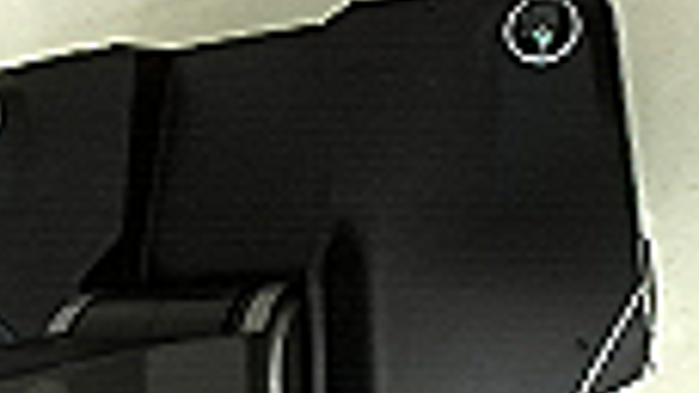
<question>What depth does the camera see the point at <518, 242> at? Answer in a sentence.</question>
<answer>Measured from the camera, the point at <518, 242> is 40.8 centimeters away.</answer>
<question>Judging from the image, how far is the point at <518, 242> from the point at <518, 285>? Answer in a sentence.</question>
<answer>The vector from the point at <518, 242> to the point at <518, 285> has a length of 3.2 centimeters.</answer>
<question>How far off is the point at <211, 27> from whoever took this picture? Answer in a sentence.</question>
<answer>The scene depth at the point at <211, 27> is 85.1 centimeters.</answer>
